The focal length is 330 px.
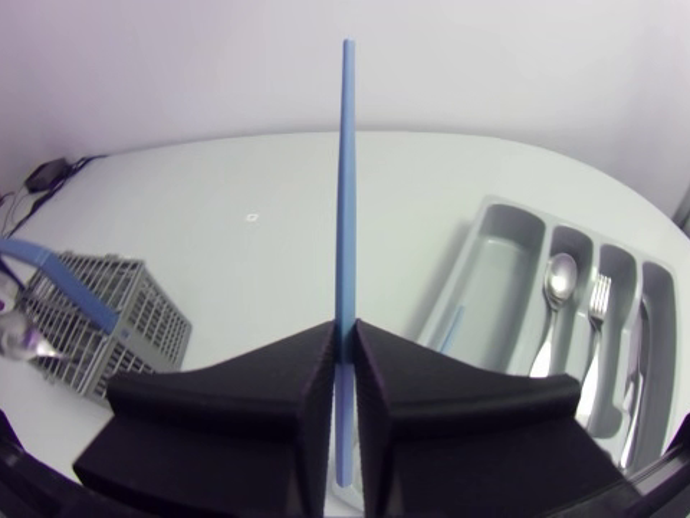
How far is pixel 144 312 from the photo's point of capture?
0.891ft

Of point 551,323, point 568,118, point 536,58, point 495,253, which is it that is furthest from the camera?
point 568,118

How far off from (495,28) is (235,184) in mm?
544

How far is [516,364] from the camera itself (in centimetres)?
23.9

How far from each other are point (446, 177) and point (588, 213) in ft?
0.793

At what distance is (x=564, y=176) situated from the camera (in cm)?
46.2

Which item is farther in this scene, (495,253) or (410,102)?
(410,102)

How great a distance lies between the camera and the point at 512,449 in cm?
3.8

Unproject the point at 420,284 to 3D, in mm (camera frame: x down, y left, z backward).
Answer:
(29, -86, -366)

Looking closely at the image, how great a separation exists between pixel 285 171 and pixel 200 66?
32.9 centimetres

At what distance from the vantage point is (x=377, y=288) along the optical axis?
370 millimetres

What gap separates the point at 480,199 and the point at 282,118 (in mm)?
443

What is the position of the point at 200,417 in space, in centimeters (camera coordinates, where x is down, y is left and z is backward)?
(2.4, 2.1, -4.1)

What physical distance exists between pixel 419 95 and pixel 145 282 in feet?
1.802

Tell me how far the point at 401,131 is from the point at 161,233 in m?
0.495

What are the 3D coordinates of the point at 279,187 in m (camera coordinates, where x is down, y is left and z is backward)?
(-0.117, 0.108, -0.522)

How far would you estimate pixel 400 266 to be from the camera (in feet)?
1.268

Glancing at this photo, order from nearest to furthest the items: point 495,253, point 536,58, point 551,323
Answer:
point 551,323 → point 495,253 → point 536,58

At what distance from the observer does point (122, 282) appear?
264 millimetres

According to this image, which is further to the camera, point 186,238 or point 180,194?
point 180,194

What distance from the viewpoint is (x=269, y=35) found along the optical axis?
1.642 feet

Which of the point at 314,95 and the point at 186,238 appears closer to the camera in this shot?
the point at 186,238

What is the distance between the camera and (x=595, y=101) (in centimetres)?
45.1
